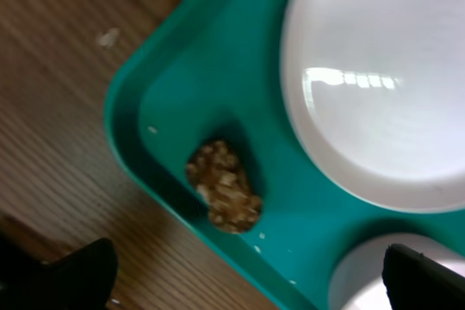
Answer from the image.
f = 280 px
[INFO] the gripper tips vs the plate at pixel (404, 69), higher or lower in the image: lower
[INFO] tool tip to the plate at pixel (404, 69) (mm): 146
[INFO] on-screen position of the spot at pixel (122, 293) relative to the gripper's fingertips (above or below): below
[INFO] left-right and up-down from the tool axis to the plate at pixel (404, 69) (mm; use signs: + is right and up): [93, 45]
